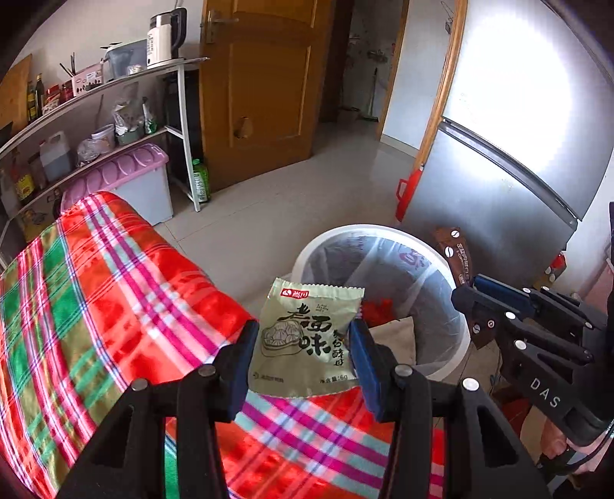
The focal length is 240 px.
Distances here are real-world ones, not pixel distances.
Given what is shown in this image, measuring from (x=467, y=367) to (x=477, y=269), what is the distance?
38.2 cm

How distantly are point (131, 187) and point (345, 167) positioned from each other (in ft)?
4.476

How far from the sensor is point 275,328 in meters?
0.119

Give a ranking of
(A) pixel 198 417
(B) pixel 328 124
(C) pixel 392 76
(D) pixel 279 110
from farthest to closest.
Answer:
1. (B) pixel 328 124
2. (C) pixel 392 76
3. (D) pixel 279 110
4. (A) pixel 198 417

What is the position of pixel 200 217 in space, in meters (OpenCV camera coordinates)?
(-0.493, -0.222, 1.032)

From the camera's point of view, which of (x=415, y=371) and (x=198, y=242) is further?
(x=198, y=242)

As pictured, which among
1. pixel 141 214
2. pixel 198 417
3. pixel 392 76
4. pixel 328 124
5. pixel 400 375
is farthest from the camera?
pixel 328 124

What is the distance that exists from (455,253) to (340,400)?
0.131 meters

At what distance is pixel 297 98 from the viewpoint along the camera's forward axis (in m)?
1.139

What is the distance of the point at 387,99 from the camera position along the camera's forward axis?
1.851m

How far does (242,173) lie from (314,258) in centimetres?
110.7

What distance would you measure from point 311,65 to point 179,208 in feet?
3.619

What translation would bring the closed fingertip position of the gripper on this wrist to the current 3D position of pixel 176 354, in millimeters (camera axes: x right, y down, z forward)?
(-94, 32, 17)

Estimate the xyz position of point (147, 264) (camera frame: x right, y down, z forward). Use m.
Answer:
(-0.155, 0.000, 0.197)

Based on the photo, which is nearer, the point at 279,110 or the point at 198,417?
the point at 198,417

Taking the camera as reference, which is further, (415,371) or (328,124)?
(328,124)

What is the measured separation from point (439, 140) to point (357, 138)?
6.262ft

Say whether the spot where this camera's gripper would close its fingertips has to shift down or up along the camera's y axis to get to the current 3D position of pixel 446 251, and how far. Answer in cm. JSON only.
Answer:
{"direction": "up", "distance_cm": 4.3}

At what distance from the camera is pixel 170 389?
68 millimetres

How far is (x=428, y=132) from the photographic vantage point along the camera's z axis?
898 mm

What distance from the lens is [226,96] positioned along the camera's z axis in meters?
0.858

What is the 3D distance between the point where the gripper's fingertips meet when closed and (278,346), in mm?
23

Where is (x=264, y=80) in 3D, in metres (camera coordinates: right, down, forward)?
(-0.201, -0.930, 0.918)

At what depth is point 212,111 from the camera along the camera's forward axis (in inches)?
33.93

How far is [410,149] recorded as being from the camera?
79.53 inches

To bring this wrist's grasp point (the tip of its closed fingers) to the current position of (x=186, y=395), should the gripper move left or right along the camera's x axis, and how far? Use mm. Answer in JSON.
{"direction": "left", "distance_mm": 37}

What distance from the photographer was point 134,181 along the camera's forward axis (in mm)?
726
